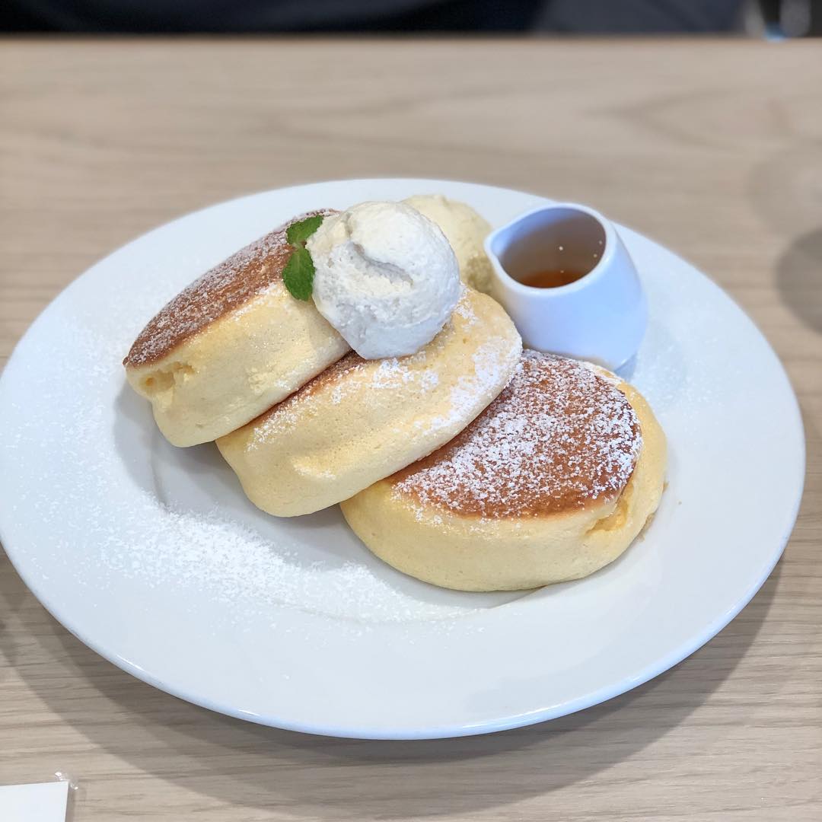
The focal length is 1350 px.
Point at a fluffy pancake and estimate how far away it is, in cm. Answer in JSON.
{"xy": [524, 484], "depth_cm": 44.5}
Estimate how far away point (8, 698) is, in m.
0.44
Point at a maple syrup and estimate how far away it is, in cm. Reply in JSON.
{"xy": [552, 278], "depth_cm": 52.8}
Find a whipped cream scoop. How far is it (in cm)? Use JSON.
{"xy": [383, 278], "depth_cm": 44.6}
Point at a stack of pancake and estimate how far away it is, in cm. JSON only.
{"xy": [408, 429], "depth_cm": 44.9}
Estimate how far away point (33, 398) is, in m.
0.49
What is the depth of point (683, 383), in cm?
51.4
